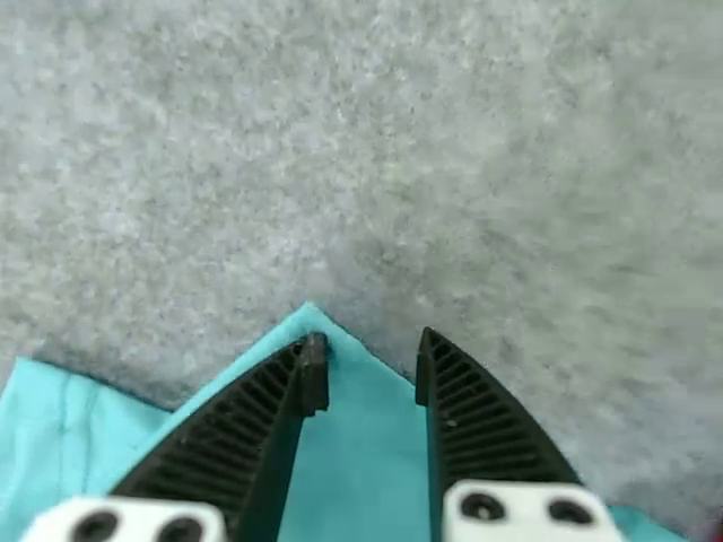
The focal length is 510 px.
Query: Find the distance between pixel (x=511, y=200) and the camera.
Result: 12.7 cm
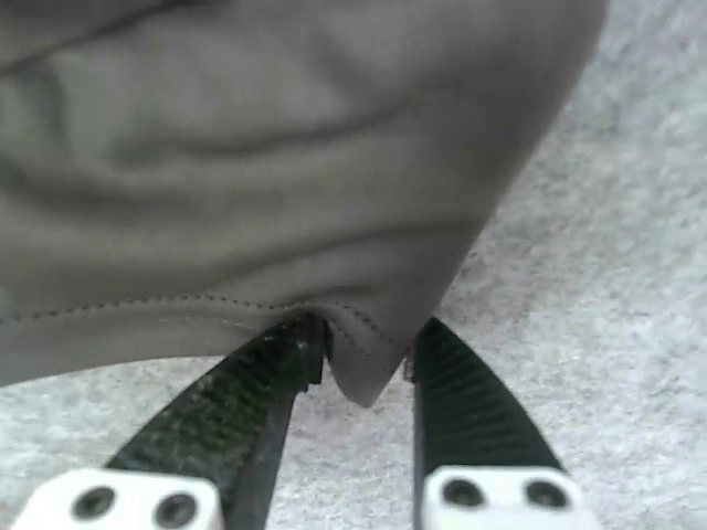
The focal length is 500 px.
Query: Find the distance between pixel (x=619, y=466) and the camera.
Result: 17.6 cm
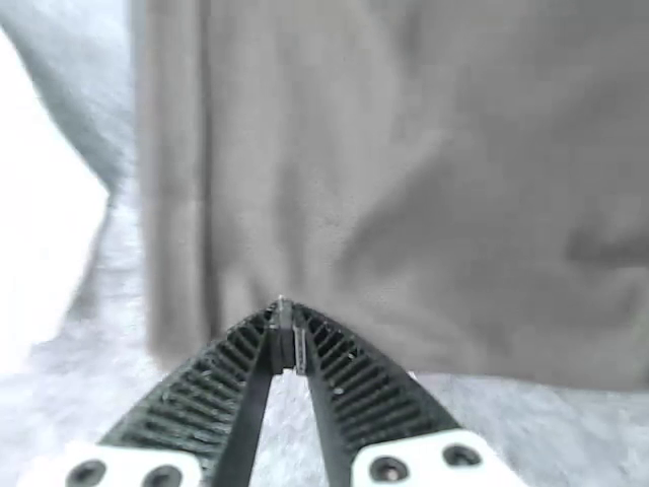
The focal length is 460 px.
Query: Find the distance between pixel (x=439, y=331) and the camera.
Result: 15.9 cm
